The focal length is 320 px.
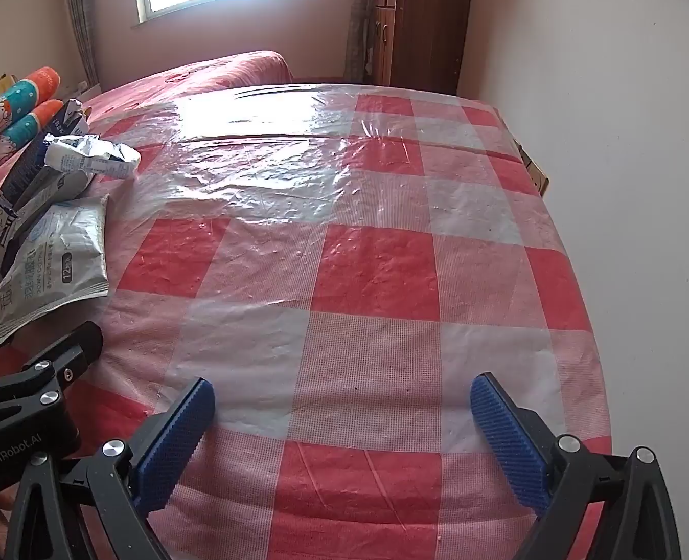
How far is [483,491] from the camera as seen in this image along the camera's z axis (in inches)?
3.57

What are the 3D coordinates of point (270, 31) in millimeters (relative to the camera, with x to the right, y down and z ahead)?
(-549, -1855, 1760)

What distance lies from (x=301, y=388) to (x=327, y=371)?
0.50 inches

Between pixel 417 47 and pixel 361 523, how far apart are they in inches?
57.88

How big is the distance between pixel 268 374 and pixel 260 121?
235 mm

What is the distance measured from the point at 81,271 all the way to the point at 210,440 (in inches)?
4.33

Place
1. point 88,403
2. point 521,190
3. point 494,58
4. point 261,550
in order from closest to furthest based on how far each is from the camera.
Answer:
point 261,550, point 88,403, point 521,190, point 494,58

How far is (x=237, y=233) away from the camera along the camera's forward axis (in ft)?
0.553

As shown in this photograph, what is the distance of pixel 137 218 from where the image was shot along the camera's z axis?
179 mm

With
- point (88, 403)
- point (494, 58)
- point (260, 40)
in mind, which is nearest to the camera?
point (88, 403)

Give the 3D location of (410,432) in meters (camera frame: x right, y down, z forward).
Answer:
(0.025, 0.057, 0.107)

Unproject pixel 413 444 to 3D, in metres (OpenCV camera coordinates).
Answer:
(0.026, 0.061, 0.104)

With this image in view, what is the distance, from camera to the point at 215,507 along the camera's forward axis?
0.086 meters

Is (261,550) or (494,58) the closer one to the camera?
(261,550)

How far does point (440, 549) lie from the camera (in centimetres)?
7.8

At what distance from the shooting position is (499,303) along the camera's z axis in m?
0.143

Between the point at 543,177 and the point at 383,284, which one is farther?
the point at 543,177

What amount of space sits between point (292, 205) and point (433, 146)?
0.130m

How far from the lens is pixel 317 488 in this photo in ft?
0.308

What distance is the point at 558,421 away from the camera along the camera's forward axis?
4.16 inches

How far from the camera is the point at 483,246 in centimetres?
16.6

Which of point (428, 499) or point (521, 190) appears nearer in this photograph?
point (428, 499)
